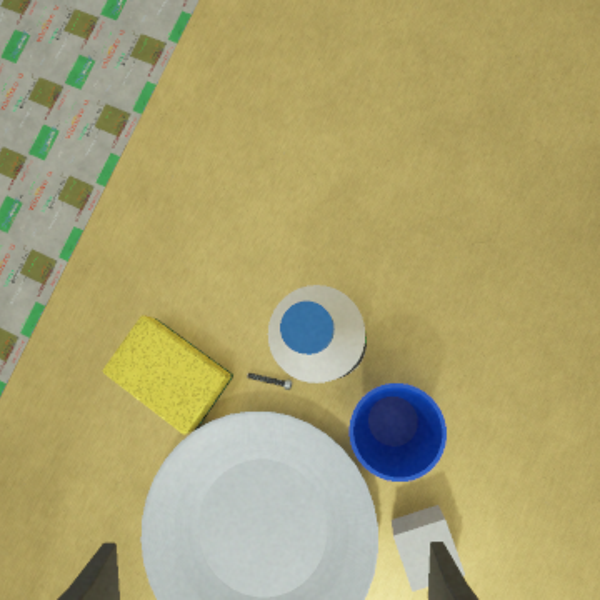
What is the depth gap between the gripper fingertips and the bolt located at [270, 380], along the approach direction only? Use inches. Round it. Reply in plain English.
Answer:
The along-axis distance from the fingertips to the bolt located at [270, 380] works out to 11 inches.
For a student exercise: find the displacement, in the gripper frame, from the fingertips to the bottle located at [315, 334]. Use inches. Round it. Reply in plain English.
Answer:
Your fingertips get to the bottle located at [315, 334] if you move the hand 1 inch to the right, 2 inches up and 5 inches forward.
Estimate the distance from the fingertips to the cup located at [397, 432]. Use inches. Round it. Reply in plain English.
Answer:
The cup located at [397, 432] is located 11 inches from the end effector's fingertips.
